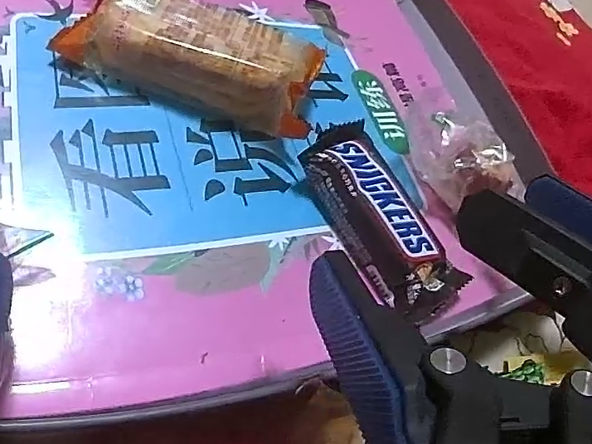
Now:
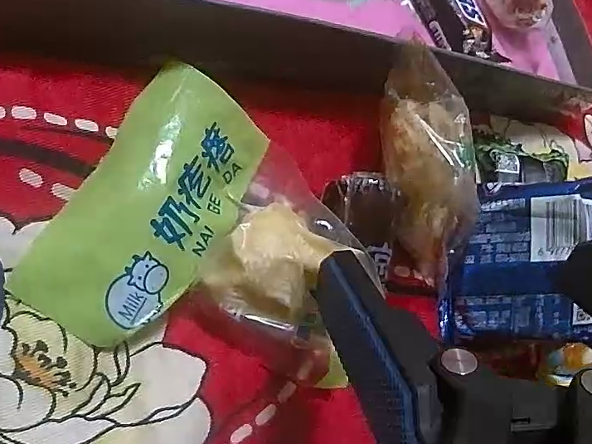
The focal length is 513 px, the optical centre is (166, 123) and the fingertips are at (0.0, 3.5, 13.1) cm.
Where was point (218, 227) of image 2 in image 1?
out of view
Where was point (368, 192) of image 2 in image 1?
out of view
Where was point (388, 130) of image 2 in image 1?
out of view
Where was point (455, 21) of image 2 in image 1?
[396, 264]
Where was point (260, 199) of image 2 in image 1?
out of view
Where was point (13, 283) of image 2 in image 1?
out of view
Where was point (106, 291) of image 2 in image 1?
out of view
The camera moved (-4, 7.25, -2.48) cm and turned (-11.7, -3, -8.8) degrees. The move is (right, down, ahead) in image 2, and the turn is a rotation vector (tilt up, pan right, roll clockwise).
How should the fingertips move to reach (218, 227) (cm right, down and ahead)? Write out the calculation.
In image 1: out of view, so can't triangulate
Depth ≈ 12.9 cm
Right of the camera = (x - centre x) · depth / focal length = (218 - 166) · 12.9 / 513 = 1.3 cm
Down from the camera = (y - centre y) · depth / focal length = (227 - 123) · 12.9 / 513 = 2.6 cm
From the fingertips = (right, down, depth) - fingertips = (1.3, 2.6, 12.9) - (0.0, 3.5, 13.1) = (1.3, -0.9, -0.2) cm
Between the fingers? yes
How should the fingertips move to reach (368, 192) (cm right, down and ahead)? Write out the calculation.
In image 1: out of view, so can't triangulate
Depth ≈ 14.0 cm
Right of the camera ≈ 5.9 cm
Down from the camera ≈ 2.0 cm
From the fingertips = (right, down, depth) - fingertips = (5.9, 2.0, 14.0) - (0.0, 3.5, 13.1) = (5.9, -1.5, 0.9) cm
Between the fingers? no
